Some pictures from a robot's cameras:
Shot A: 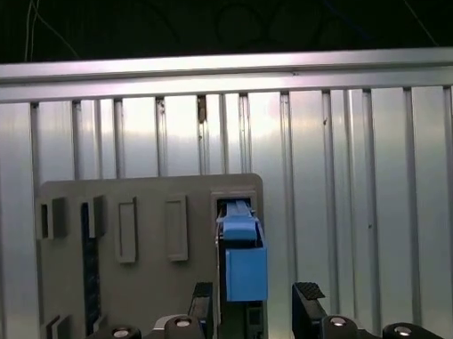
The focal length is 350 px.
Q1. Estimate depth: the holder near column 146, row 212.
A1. 329 millimetres

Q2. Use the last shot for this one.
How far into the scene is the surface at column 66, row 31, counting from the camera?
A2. 1155 millimetres

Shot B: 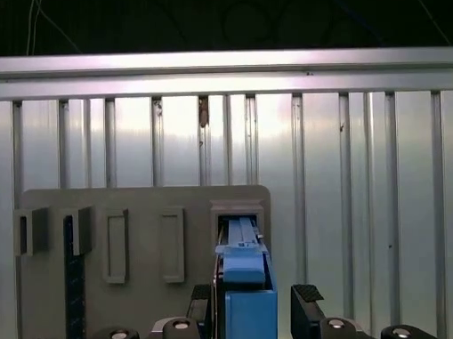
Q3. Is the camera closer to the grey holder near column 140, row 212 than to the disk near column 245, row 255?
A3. no

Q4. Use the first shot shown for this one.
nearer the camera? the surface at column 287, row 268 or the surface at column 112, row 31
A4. the surface at column 287, row 268

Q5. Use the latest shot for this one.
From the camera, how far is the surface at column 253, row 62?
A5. 298 millimetres

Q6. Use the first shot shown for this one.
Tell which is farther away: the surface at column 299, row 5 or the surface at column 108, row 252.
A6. the surface at column 299, row 5

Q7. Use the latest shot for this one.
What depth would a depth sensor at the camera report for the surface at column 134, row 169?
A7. 302 millimetres

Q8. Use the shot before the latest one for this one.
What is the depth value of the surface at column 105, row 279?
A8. 331 millimetres

